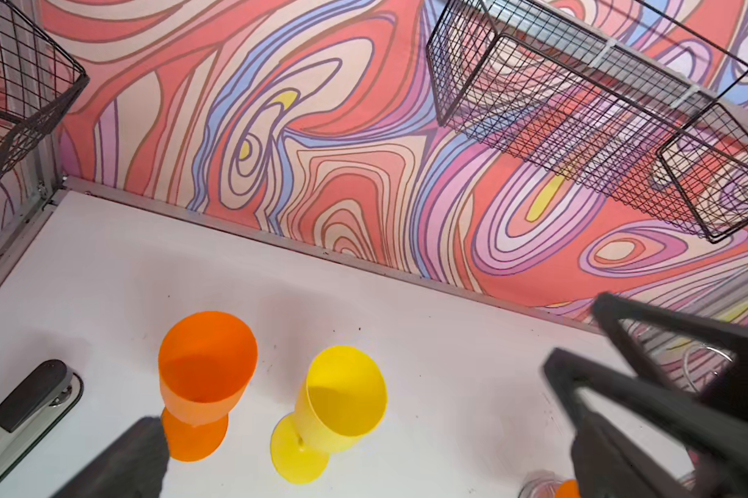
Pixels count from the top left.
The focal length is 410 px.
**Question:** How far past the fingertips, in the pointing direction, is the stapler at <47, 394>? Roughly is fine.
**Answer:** about 22cm

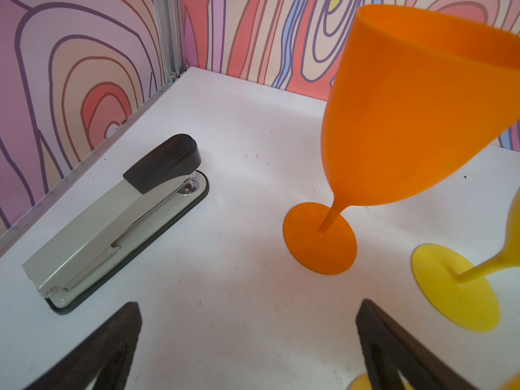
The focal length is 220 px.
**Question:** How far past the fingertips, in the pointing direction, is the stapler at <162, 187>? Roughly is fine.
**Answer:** about 10cm

